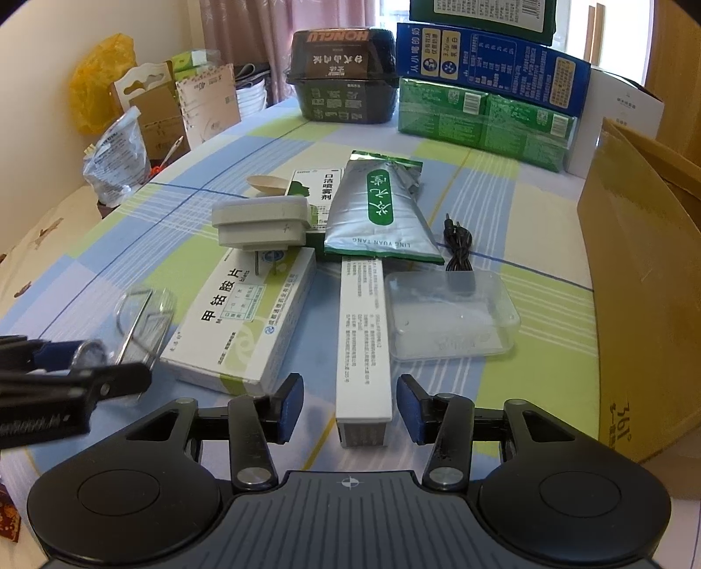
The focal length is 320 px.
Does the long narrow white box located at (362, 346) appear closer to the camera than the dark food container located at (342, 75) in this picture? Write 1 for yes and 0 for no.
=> 1
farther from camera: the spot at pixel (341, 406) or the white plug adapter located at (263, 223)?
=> the white plug adapter located at (263, 223)
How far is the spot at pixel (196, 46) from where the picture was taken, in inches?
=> roughly 53 inches
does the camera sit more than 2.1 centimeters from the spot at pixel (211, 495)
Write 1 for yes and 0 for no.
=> 1
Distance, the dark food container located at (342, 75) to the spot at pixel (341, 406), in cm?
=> roughly 49 centimeters
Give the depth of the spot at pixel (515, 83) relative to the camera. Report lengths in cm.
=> roughly 33 centimeters
